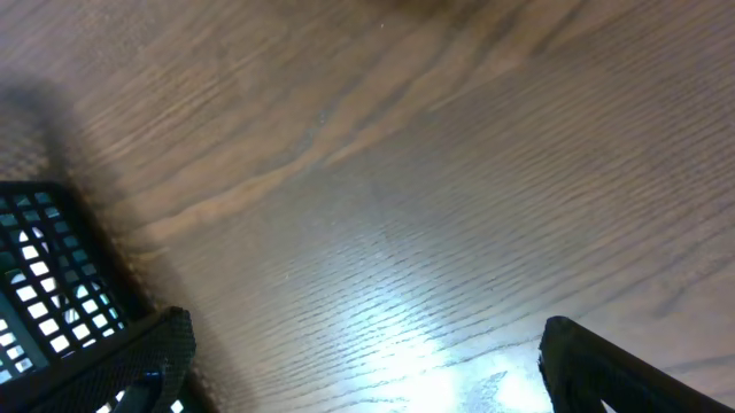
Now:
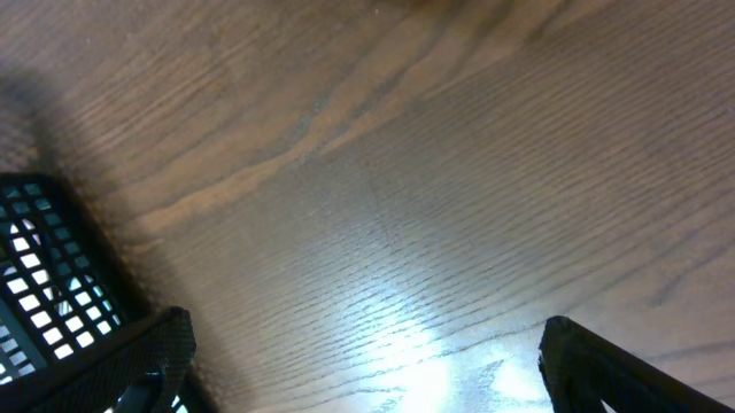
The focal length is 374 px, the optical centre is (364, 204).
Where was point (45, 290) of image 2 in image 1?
[53, 298]
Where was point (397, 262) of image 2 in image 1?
[401, 272]
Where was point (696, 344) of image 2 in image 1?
[701, 357]
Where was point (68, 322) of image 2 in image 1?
[75, 330]
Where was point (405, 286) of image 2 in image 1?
[409, 296]
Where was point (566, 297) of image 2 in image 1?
[570, 308]
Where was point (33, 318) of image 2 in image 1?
[41, 325]
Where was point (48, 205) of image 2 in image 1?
[57, 213]
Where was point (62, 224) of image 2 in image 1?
[70, 232]
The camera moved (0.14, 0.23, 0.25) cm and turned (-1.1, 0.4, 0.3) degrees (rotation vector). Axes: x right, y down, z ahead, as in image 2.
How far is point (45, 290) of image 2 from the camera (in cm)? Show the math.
Match in image 1: (53, 298)
Lens distortion: small
Corrected for the turn = (53, 298) rotated by (1.1, -0.4, -0.3) degrees = (51, 293)
Parallax in x = 51 - 45 = 6 px, too small to triangulate
Depth ~ 23.5 cm
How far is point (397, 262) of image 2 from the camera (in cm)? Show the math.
Match in image 1: (401, 272)
Lens distortion: small
Corrected for the turn = (401, 272) rotated by (1.1, -0.4, -0.3) degrees = (399, 264)
Parallax in x = 399 - 397 = 2 px, too small to triangulate
Depth ~ 25.4 cm
